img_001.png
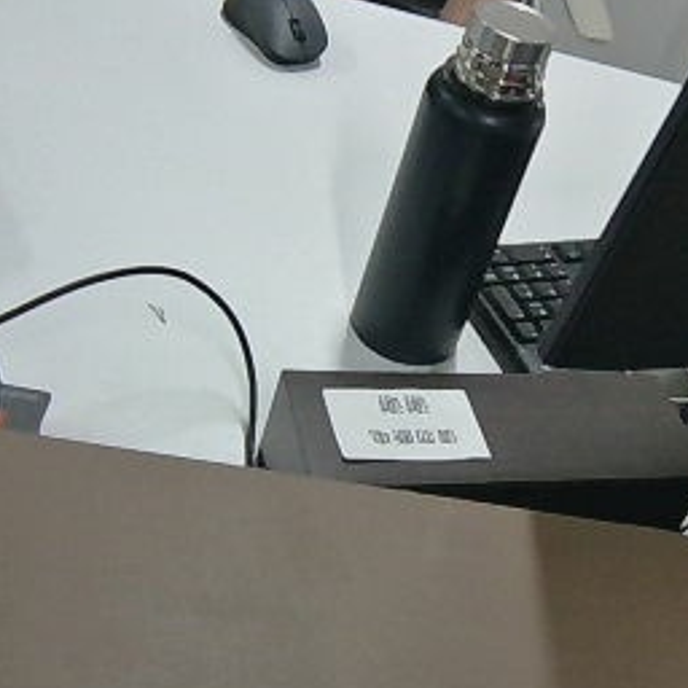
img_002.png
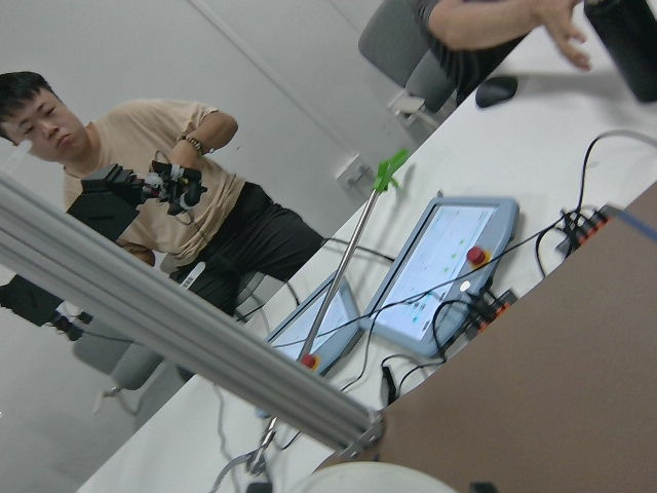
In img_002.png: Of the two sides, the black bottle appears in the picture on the right.
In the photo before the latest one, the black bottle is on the right.
